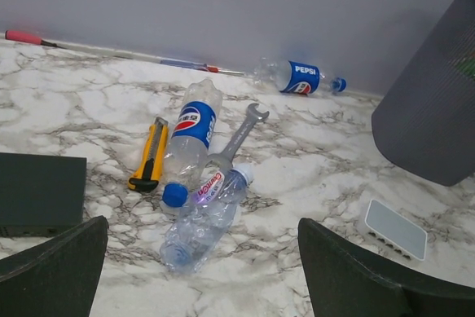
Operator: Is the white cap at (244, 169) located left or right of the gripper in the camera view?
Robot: right
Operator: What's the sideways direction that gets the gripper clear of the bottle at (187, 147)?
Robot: right
